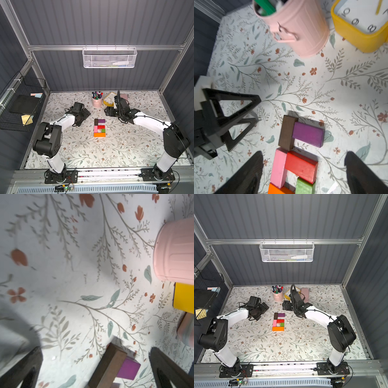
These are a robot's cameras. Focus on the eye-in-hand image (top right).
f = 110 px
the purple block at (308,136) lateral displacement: right: 4 mm
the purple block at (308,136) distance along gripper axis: 85 mm
